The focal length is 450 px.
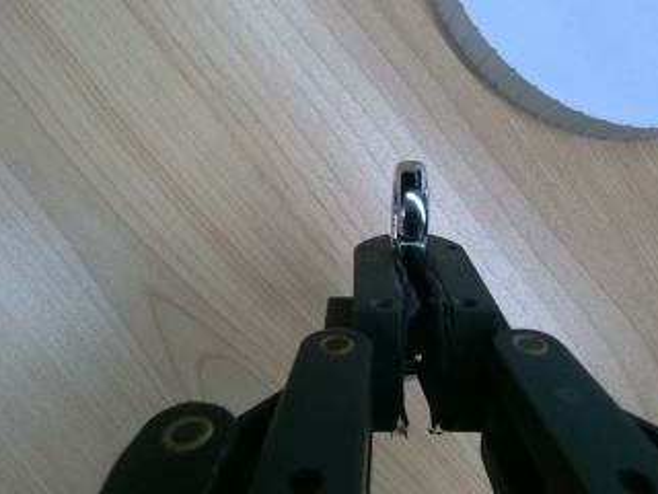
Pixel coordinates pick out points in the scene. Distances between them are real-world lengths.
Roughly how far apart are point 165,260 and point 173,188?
26 millimetres

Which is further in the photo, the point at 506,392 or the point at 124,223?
the point at 124,223

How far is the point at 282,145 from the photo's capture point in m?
0.166

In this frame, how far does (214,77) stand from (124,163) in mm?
45

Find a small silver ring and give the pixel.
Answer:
(410, 206)

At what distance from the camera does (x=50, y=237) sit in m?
0.161

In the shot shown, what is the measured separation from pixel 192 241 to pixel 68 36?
0.275 ft

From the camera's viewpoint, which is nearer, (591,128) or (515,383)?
(515,383)

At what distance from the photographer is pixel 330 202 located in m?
0.167

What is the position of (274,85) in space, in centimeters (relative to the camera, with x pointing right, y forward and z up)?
(-2.0, 16.7, 6.0)

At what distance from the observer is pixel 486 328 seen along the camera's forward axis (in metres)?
0.077

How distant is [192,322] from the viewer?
0.532ft

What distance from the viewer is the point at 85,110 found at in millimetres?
163

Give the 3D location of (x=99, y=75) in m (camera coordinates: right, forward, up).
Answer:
(-0.080, 0.164, 0.061)

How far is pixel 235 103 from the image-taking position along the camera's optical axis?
16.6 centimetres

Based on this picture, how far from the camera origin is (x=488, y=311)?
0.077 metres

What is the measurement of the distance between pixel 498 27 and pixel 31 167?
0.173m
